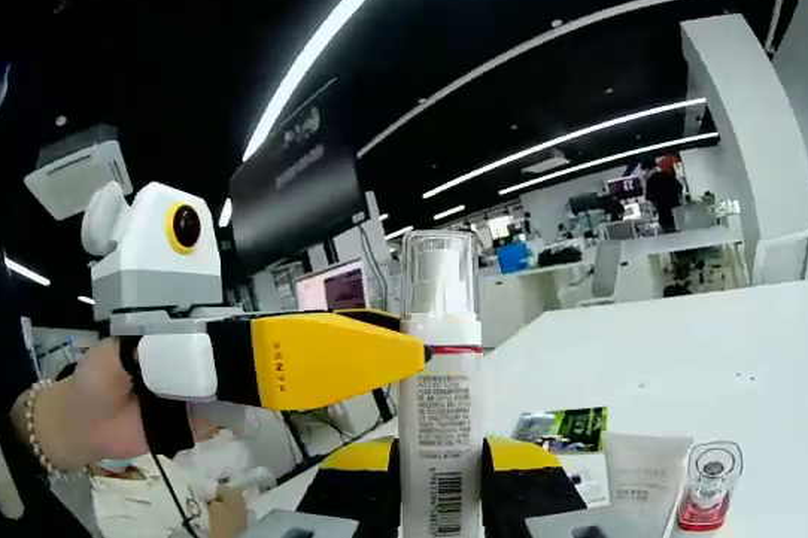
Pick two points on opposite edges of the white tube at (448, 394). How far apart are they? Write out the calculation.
Actual span ≈ 2.4 cm
Opposite edges: (401, 394), (477, 394)
Span in the image = 477 − 401 = 76 px
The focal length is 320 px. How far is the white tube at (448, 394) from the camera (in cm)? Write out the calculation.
Depth = focal length × actual span ÷ span in the image = 320 × 2.4 ÷ 76 = 10.1 cm
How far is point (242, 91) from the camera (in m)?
1.677
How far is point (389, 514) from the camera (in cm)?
6.7
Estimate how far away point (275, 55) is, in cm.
149.0
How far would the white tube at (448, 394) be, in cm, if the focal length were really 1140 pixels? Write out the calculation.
Depth = focal length × actual span ÷ span in the image = 1140 × 2.4 ÷ 76 = 36.0 cm
